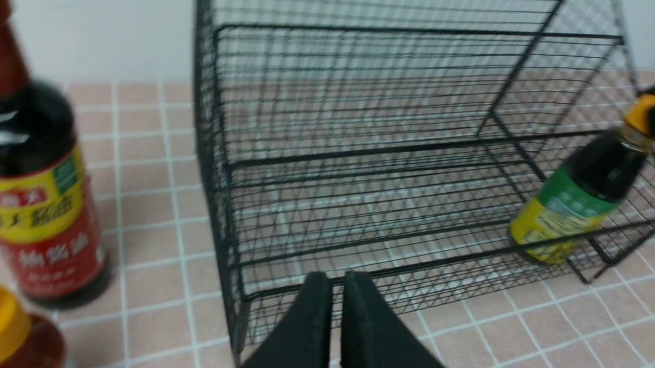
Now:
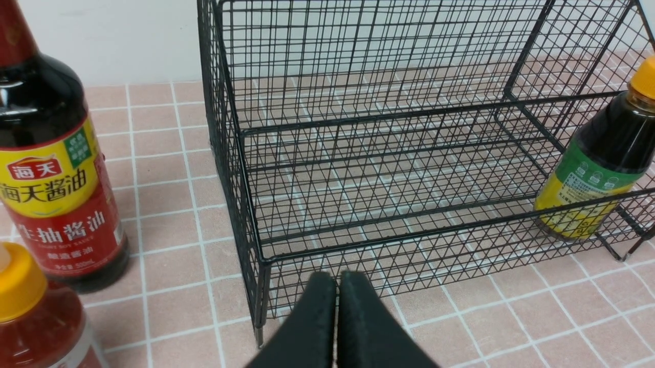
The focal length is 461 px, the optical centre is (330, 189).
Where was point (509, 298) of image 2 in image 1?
[478, 320]
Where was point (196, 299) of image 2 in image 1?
[176, 319]
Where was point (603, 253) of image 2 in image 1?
[570, 278]
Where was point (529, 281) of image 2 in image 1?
[499, 304]
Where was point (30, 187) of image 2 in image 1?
[16, 215]
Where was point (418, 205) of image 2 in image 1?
[398, 225]
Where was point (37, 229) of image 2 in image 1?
[20, 254]
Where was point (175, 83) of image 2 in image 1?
[164, 81]
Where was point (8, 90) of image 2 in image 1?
[1, 122]
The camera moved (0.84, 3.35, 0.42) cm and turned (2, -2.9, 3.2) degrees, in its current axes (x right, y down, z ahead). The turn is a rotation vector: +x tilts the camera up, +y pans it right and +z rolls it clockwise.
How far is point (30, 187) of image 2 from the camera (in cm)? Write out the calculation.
In image 1: (16, 215)
Lens distortion: small
Without the rotation = (16, 215) rotated by (-2, 2.9, -3.2) degrees = (50, 246)
Disparity in y = 246 − 187 = 59 px
Pixels from centre = 246 − 189 = 57 px
Depth = (focal length × move down − pixels from centre × move ahead) ÷ disparity = (461 × 3.35 − 57 × 0.42) ÷ 59 = (1544.35 − 23.94) ÷ 59 = 1520.41 ÷ 59 = 25.8 cm
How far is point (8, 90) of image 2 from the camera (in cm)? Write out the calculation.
In image 1: (1, 122)
Lens distortion: small
Without the rotation = (1, 122) rotated by (-2, 2.9, -3.2) degrees = (34, 157)
Disparity in y = 157 − 90 = 67 px
Pixels from centre = 157 − 189 = -32 px
Depth = (focal length × move down − pixels from centre × move ahead) ÷ disparity = (461 × 3.35 − (-32) × 0.42) ÷ 67 = (1544.35 − (-13.44)) ÷ 67 = 1557.79 ÷ 67 = 23.3 cm
